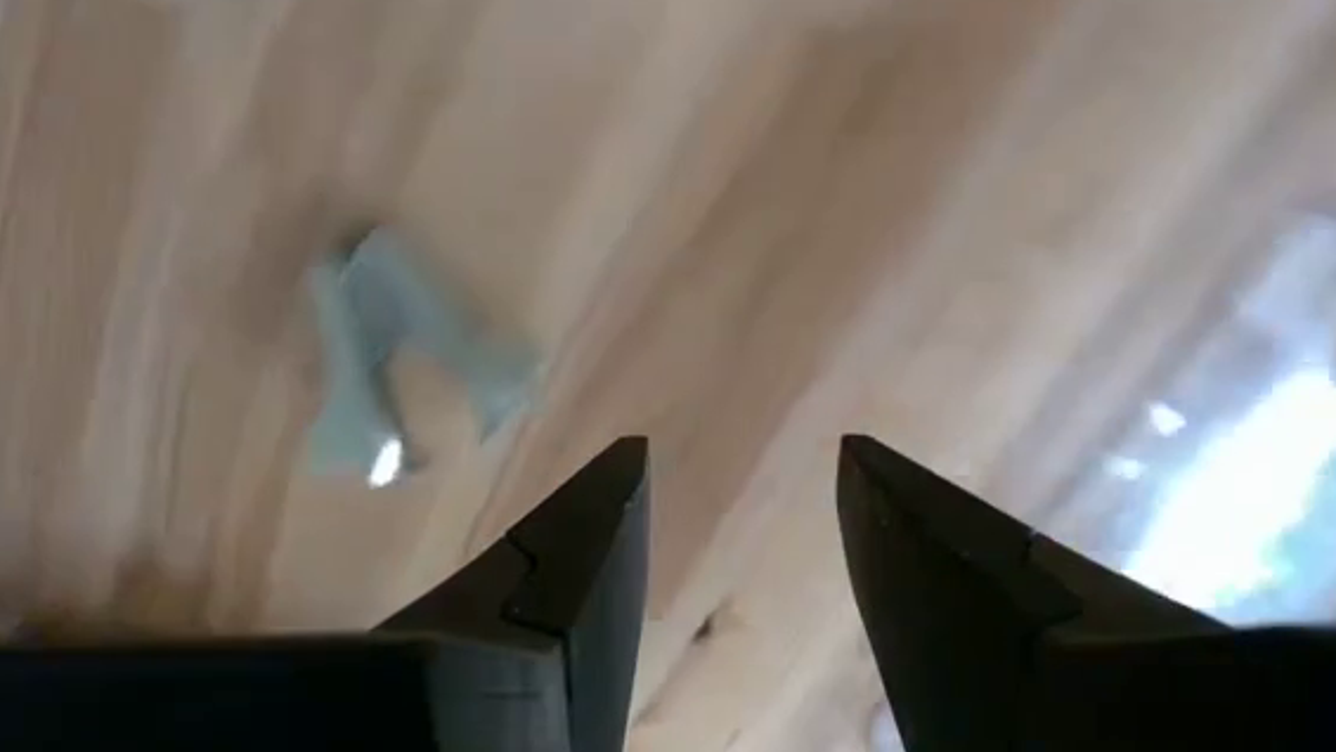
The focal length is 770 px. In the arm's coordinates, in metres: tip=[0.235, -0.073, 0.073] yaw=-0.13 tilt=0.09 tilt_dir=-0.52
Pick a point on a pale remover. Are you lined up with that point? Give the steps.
Pale remover: pixel (346, 379)
Spot straight below the gripper: (690, 271)
Error right in the picture ≈ -0.088 m
Error up in the picture ≈ -0.029 m
Picture right, in the arm's axes = (cos(yaw), sin(yaw)) = (cos(-0.13), sin(-0.13)) = (0.992, -0.130)
Picture up, in the arm's axes = (-sin(yaw), cos(yaw)) = (0.130, 0.992)
Move = error right * picture right + error up * picture up = -0.088 * (0.992, -0.130) + (-0.029) * (0.130, 0.992) = (-0.091, -0.017) m
Target = tip + move = (0.235, -0.073) + (-0.091, -0.017) = (0.144, -0.090) m
Length of the move = sqrt((-0.091)^2 + (-0.017)^2) = 0.093 m
Lined up (within 0.02 m)? 0.093 >= 0.02, so no
